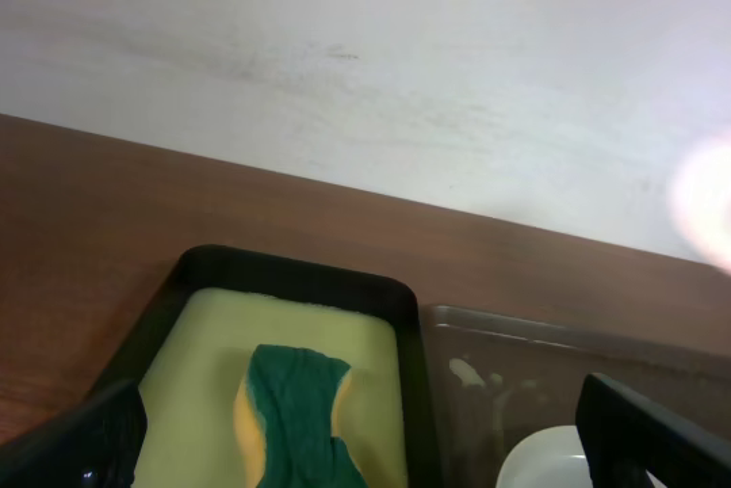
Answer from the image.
Forward gap along the gripper's pointing direction between gripper tips and the sponge in cm? Answer: ~13.2 cm
Would a move to the left bring the gripper in line with the sponge? Answer: yes
how far ahead along the gripper direction is the small tray @ (512, 365)
Answer in cm. Answer: ~22.3 cm
How far does the small tray @ (512, 365) sit to either side of the jaws in cm? Answer: right 12.8 cm
